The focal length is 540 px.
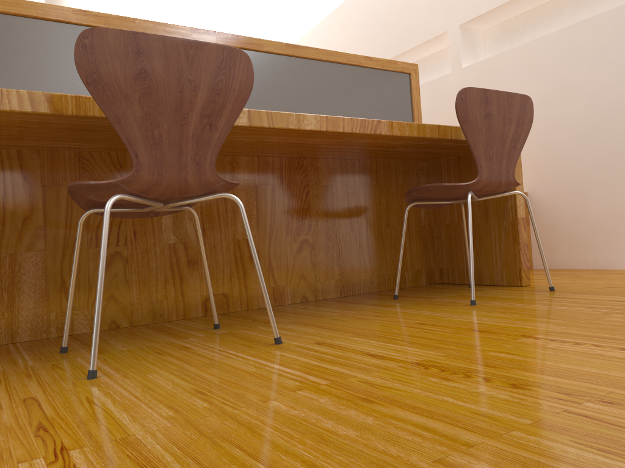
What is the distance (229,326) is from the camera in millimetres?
1586

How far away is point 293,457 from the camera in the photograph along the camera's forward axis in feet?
1.92

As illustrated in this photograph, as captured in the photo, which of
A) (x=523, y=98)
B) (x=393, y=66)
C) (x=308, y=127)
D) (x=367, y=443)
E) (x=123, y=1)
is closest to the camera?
(x=367, y=443)

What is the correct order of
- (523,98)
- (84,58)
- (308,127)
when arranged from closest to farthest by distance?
(84,58) < (308,127) < (523,98)

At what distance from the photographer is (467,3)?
3.19 meters

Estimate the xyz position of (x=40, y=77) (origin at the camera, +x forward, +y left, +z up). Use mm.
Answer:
(1657, 832, 479)

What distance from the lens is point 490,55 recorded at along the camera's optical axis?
3.34 meters

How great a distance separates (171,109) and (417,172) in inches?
58.8

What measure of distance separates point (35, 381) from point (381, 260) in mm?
1509

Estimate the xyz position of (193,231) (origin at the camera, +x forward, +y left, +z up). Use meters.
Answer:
(1.85, 0.41, 0.01)

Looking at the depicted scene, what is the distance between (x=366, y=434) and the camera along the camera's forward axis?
64cm

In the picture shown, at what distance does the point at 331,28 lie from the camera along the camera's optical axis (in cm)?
434

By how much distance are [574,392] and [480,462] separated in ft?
0.92

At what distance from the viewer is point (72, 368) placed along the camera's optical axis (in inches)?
44.8

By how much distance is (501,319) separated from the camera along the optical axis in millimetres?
1375

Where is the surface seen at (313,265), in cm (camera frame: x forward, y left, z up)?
(211, 0, -12)

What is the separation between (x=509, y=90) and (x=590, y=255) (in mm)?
993

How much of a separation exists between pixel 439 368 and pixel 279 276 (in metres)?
1.15

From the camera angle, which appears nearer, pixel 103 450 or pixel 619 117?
pixel 103 450

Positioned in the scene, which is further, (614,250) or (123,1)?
(123,1)

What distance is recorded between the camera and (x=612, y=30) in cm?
250

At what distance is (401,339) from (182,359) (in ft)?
1.58

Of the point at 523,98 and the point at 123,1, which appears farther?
the point at 123,1
